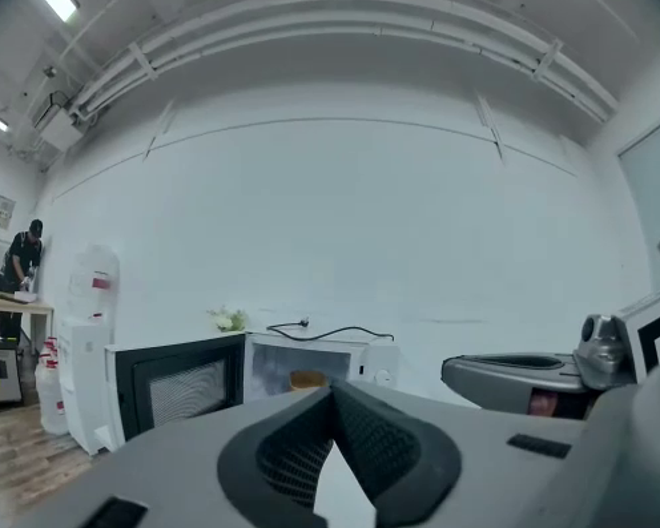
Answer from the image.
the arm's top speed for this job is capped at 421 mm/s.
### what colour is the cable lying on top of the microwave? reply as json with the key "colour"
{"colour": "black"}

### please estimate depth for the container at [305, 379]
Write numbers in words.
Sixty-four centimetres.

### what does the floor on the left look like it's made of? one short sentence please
it looks like wood or wood-effect planks.

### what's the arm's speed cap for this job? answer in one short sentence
the arm's speed is capped at 421 mm/s.

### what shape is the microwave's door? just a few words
roughly rectangular

